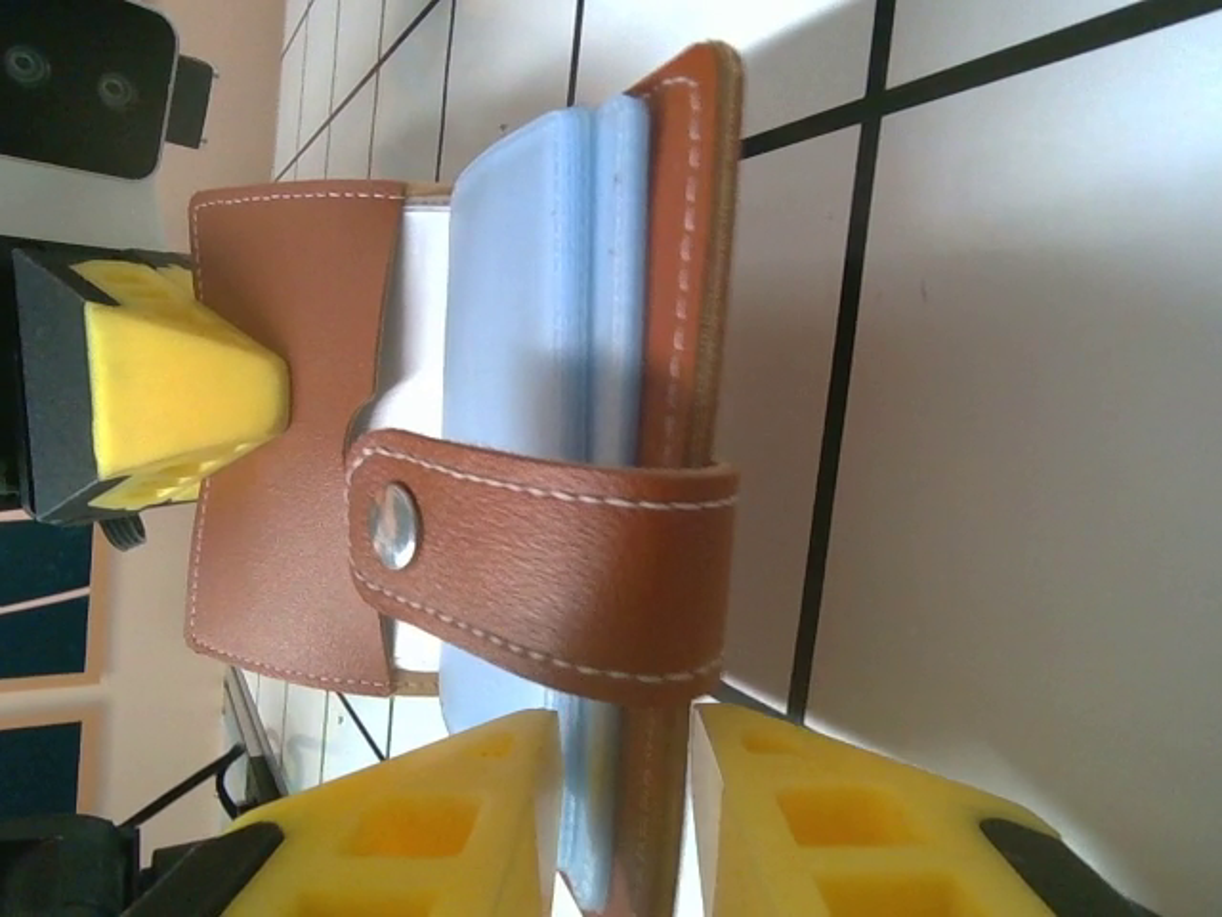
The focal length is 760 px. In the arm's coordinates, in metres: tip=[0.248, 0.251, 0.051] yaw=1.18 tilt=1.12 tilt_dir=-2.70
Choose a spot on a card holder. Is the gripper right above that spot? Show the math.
Card holder: pixel (556, 556)
Where the gripper would land: (627, 745)
Offset right in the picture ≈ 0.019 m (as if seen from straight overhead; perspective puts the point's pixel left of the landing spot)
Offset up in the picture ≈ 0.022 m
Picture right, in the arm's axes = (cos(yaw), sin(yaw)) = (cos(1.18), sin(1.18)) = (0.381, 0.925)
Picture up, in the arm's axes = (-sin(yaw), cos(yaw)) = (-0.925, 0.381)
Move = offset right * picture right + offset up * picture up = 0.019 * (0.381, 0.925) + 0.022 * (-0.925, 0.381) = (-0.013, 0.026) m
Goal = tip + move = (0.248, 0.251) + (-0.013, 0.026) = (0.235, 0.277) m
Distance to move = sqrt((-0.013)^2 + 0.026^2) = 0.029 m
Lined up (within 0.02 m)? 0.029 >= 0.02, so no
